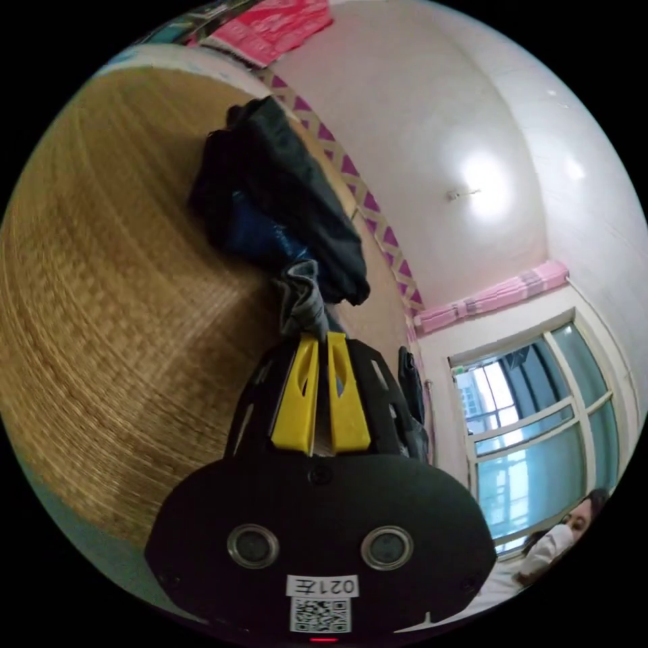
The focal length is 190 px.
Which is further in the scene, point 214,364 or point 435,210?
point 435,210

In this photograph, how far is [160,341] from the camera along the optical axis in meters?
0.116

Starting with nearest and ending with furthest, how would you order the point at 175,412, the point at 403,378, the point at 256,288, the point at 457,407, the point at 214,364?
the point at 175,412 → the point at 214,364 → the point at 256,288 → the point at 403,378 → the point at 457,407

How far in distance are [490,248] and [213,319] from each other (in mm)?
2416

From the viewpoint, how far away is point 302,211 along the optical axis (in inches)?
7.72

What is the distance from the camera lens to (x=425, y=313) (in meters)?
2.012

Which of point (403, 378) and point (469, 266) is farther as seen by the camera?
point (469, 266)

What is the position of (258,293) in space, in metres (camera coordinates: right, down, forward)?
(-0.086, -0.044, 0.226)

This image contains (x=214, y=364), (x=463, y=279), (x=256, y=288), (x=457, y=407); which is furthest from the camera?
(x=463, y=279)

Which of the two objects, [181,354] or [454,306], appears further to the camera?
[454,306]

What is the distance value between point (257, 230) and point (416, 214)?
6.206 feet

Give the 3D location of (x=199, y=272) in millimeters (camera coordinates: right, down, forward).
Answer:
(-129, -57, 161)

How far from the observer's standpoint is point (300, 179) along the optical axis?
16.7 centimetres

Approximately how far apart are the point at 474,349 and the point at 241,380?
2078mm

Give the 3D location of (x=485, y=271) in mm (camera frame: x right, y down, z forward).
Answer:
(1774, -651, 1647)

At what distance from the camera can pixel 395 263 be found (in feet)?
6.221

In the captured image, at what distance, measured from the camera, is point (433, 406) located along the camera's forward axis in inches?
55.04

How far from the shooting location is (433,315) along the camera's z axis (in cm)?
193.5

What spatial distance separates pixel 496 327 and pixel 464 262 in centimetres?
76.9

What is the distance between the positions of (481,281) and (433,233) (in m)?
0.838

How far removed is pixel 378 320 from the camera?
712 mm

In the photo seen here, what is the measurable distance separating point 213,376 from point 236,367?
2.7 centimetres

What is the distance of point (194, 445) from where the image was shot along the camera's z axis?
0.112 meters
